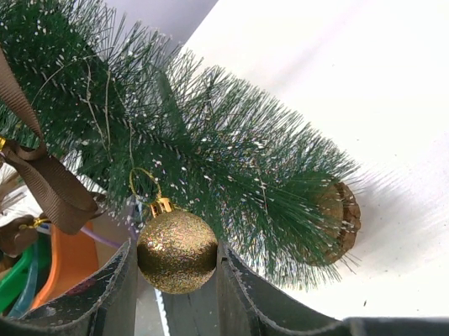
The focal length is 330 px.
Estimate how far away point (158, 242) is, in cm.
14.0
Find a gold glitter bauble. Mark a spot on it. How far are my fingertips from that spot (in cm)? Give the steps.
Where the fingertips would meet: pixel (179, 249), depth ≈ 14.9 cm
Gold glitter bauble: pixel (177, 244), depth ≈ 13.9 cm
Forward = object depth - fingertip depth = 13.9 - 14.9 = -1.0 cm
Right of the fingertips ≈ -0.1 cm
Down from the fingertips ≈ -0.3 cm
Straight-line distance = √(forward² + right² + down²) = √((-1.0)² + (-0.1)² + (-0.3)²) = 1.0 cm
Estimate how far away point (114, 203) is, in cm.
18.1
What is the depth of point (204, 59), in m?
0.56
